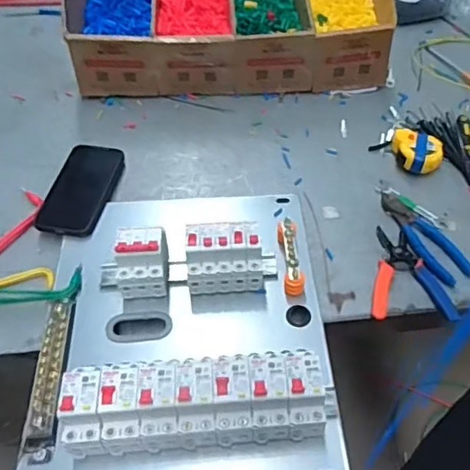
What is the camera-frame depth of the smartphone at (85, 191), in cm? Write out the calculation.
Edges: (107, 147), (57, 235)
Actual size across the line of sight ≈ 14.5 cm
Size in pixels = √((107 - 57)² + (235 - 147)²) = 101 px
Focal length ≈ 550 px
Depth = focal length × actual size / size in pixels = 550 × 14.5 / 101 = 79.0 cm
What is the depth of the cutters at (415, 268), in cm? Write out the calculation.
Edges: (379, 226), (379, 320)
Actual size across the line of sight ≈ 12.4 cm
Size in pixels = 320 - 226 = 94 px
Depth = focal length × actual size / size in pixels = 550 × 12.4 / 94 = 72.6 cm
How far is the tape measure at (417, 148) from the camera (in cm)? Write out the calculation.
Edges: (391, 149), (443, 149)
Actual size across the line of sight ≈ 8.0 cm
Size in pixels = 443 - 391 = 52 px
Depth = focal length × actual size / size in pixels = 550 × 8.0 / 52 = 84.6 cm
